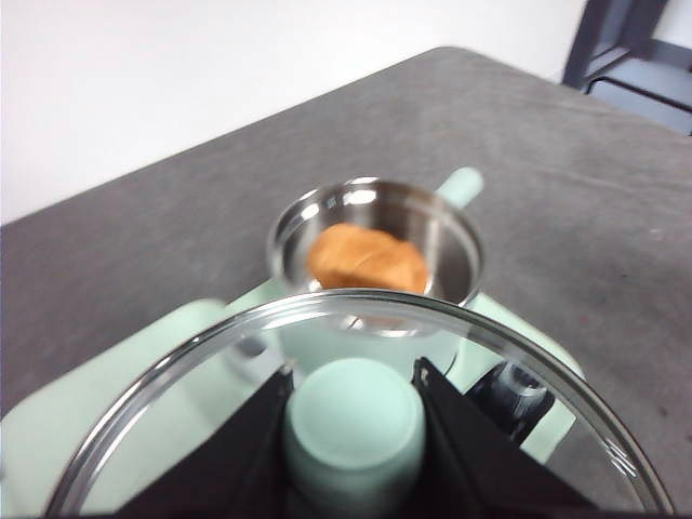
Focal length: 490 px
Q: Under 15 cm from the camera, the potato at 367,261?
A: no
